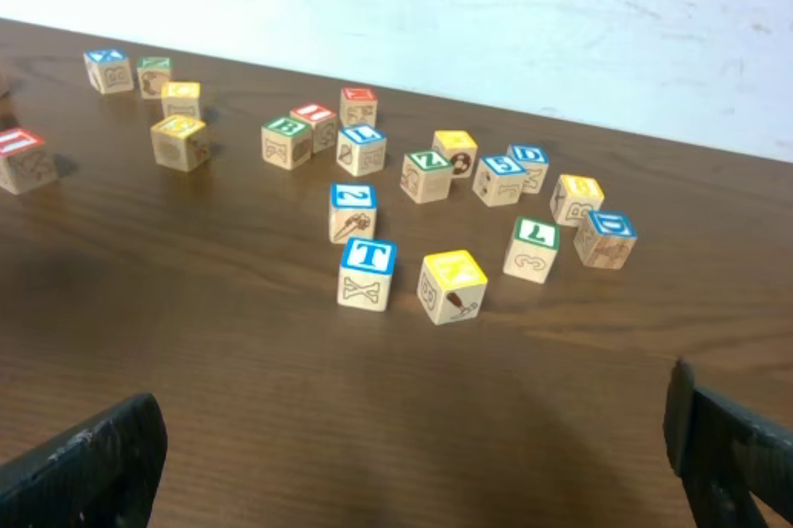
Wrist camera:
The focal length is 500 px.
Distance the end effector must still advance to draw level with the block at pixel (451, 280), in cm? 18 cm more.
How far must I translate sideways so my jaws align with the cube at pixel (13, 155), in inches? 10 in left, approximately.
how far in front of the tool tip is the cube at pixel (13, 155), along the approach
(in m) The cube at pixel (13, 155) is 0.24 m ahead.
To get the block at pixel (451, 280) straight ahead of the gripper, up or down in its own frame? Move the gripper down.
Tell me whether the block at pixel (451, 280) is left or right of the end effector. Pretty sure it's right.
